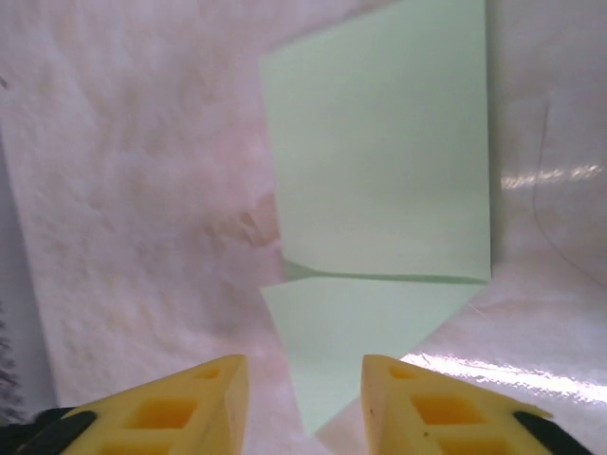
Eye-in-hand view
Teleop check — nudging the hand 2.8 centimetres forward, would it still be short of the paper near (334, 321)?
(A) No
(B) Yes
(B)
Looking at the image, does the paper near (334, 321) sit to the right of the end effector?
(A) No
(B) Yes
(B)
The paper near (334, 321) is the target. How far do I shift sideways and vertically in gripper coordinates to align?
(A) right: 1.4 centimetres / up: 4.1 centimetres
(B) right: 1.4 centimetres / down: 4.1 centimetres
(B)
